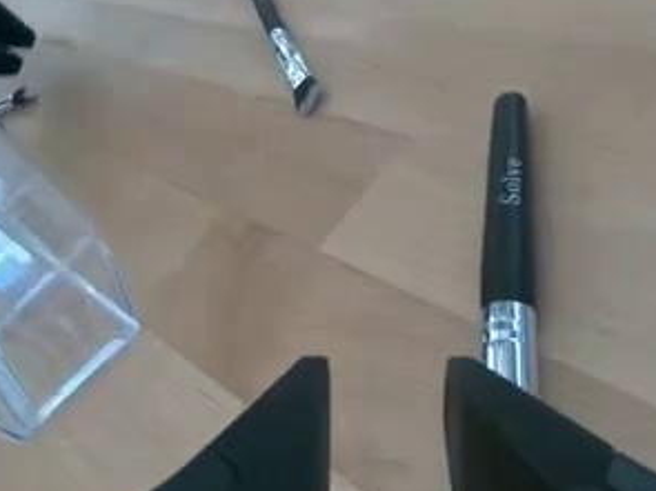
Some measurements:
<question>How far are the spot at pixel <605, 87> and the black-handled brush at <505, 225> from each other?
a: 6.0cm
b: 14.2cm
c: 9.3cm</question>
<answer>a: 6.0cm</answer>
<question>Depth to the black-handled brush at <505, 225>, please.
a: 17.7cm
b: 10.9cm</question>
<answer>a: 17.7cm</answer>
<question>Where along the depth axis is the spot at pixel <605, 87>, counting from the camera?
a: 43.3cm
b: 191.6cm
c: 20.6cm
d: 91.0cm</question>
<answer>c: 20.6cm</answer>
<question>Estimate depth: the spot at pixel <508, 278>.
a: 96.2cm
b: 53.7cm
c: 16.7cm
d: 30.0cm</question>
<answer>c: 16.7cm</answer>
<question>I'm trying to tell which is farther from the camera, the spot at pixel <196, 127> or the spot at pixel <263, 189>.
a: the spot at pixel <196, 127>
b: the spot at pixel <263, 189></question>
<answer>a: the spot at pixel <196, 127></answer>
